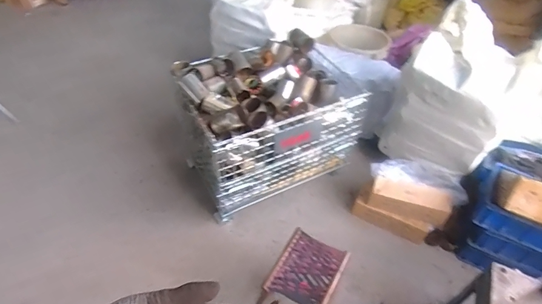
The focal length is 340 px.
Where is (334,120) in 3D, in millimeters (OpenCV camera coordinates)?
(299, -146, 1586)

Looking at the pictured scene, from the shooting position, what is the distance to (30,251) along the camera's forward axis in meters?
1.71

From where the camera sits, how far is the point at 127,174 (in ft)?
6.42

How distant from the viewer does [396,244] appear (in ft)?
6.00

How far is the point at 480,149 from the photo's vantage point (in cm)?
156.5

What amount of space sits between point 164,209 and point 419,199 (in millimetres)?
1316

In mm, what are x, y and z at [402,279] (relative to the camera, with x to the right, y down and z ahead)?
(658, 636, 1690)

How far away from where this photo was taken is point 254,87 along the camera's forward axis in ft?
5.71

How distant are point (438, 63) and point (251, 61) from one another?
90.5 centimetres

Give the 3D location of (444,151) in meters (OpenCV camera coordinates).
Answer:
(0.879, -0.002, 1.720)

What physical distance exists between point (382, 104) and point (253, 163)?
100.7 cm

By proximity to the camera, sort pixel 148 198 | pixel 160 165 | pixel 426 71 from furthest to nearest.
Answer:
pixel 160 165 → pixel 148 198 → pixel 426 71

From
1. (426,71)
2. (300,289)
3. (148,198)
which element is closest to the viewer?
(300,289)

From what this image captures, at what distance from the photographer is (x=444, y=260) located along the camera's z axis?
1694 millimetres

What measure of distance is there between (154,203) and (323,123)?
1009mm

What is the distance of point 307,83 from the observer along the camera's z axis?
1770mm

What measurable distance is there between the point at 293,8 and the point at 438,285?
1.74m

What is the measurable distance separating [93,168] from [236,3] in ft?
4.28

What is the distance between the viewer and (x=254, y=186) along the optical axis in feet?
5.42

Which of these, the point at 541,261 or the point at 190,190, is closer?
the point at 541,261

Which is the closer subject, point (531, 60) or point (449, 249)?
point (531, 60)

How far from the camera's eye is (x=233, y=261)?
1734 mm

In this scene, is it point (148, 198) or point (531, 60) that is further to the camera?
point (148, 198)
